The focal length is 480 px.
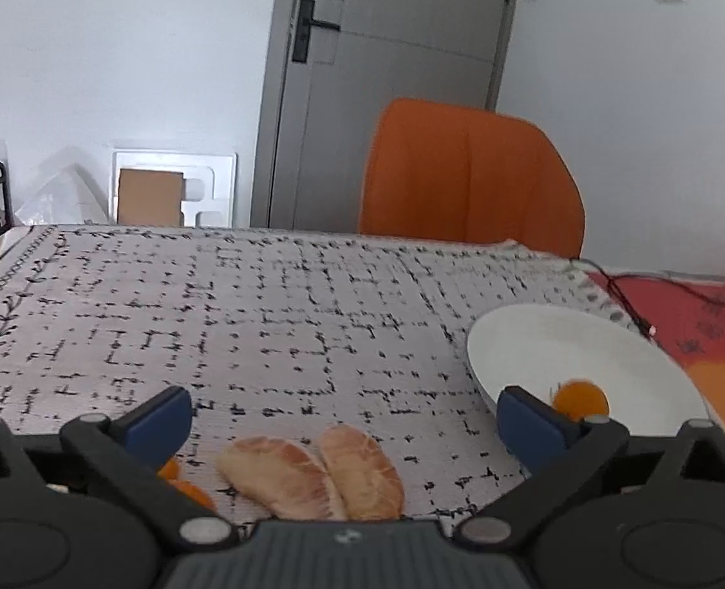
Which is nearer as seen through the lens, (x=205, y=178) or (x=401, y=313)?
(x=401, y=313)

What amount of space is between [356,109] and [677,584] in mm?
1751

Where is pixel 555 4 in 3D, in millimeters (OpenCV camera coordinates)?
(656, -958, 1292)

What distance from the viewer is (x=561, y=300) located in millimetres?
505

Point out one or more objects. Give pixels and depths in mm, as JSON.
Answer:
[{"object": "tablecloth", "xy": [223, 310], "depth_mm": 384}]

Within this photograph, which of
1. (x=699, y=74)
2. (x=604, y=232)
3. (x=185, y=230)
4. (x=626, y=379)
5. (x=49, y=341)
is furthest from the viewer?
(x=604, y=232)

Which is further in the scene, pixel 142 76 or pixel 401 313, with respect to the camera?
pixel 142 76

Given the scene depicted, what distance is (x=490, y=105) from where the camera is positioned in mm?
1732

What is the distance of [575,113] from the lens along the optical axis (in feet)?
4.172

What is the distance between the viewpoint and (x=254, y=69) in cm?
150.3

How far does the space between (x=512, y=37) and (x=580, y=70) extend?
0.464 meters

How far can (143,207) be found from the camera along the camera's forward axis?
157.4 centimetres

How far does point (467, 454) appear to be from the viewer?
0.286 metres

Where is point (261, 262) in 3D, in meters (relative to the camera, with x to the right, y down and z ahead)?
(-0.101, -0.031, 0.473)

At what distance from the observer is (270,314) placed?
387 mm

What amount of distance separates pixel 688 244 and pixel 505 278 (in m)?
0.693

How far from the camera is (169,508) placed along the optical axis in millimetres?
64

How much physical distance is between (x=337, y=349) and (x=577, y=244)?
69.4 centimetres
